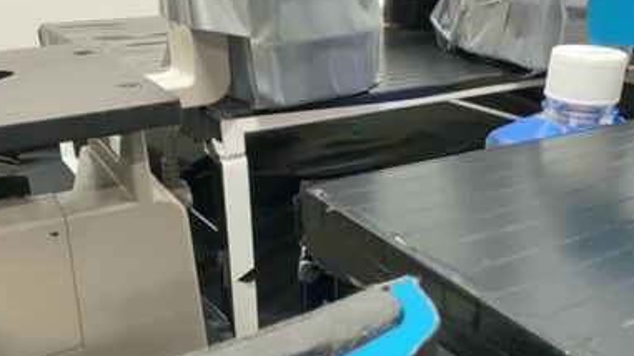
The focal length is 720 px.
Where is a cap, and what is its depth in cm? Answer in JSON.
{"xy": [586, 75], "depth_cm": 37.6}
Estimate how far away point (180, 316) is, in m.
0.398
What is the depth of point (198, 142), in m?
0.426
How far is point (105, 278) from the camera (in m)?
0.372
